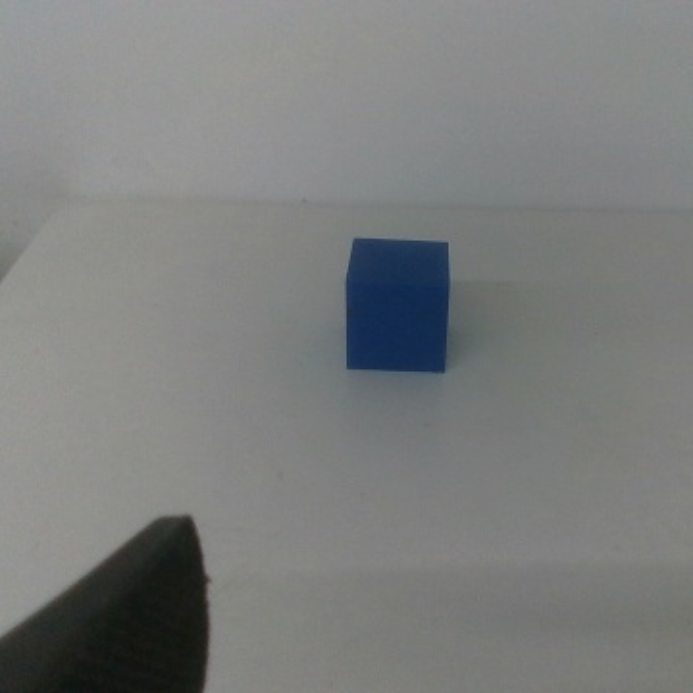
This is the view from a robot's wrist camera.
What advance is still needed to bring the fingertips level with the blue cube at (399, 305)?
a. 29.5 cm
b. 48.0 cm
a. 29.5 cm
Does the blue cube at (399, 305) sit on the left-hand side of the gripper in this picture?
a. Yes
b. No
a. Yes
